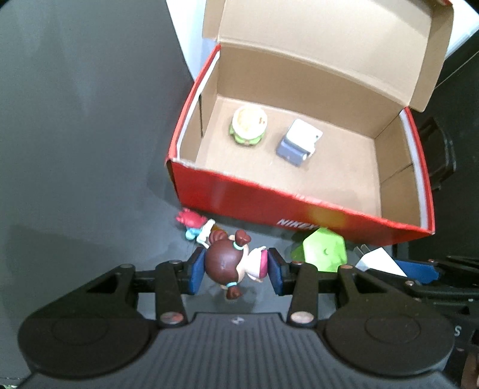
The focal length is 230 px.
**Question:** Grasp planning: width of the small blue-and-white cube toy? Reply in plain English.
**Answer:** 4.4 cm or so.

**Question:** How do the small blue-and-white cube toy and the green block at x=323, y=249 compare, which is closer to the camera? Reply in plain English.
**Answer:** The green block.

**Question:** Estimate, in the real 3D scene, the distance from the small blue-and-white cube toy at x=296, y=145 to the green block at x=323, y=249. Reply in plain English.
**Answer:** 13.8 cm

